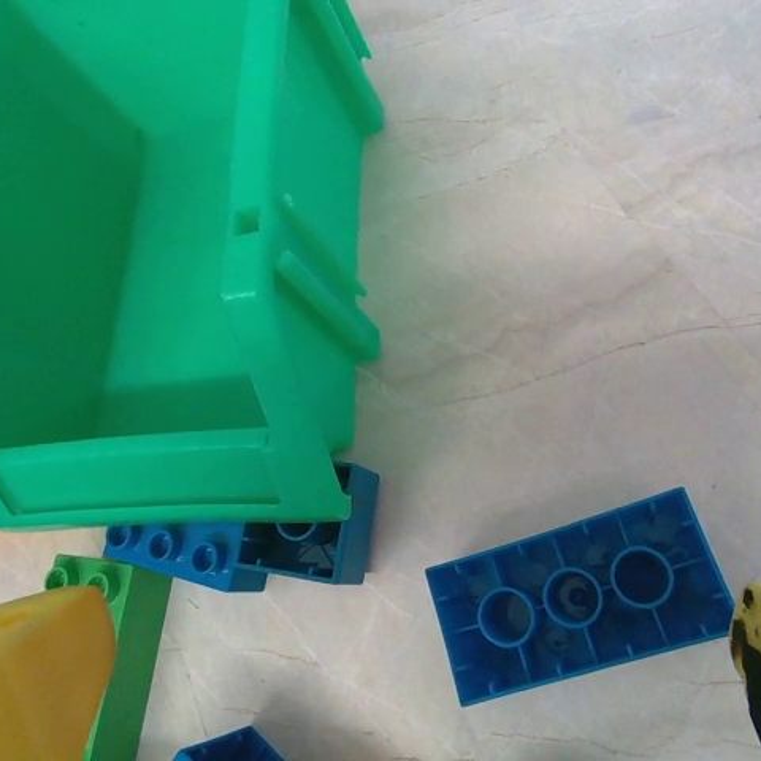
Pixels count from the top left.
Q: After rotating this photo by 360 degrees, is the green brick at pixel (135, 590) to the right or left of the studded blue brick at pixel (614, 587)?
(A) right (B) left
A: B
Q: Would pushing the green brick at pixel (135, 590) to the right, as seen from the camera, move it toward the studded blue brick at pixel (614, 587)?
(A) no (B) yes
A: B
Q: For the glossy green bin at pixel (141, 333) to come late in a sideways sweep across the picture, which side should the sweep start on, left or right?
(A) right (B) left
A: A
